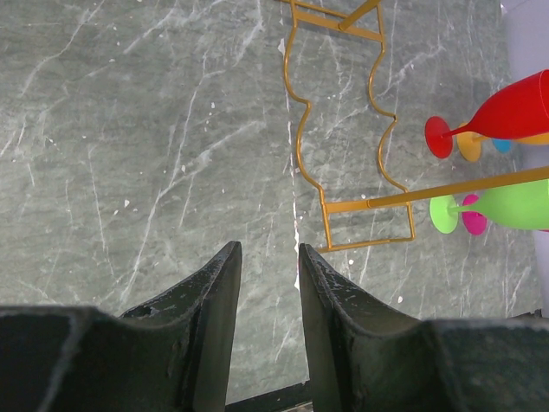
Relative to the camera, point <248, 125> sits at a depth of 40 cm.
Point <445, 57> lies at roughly 63 cm from the camera.
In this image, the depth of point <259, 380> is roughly 37 cm.
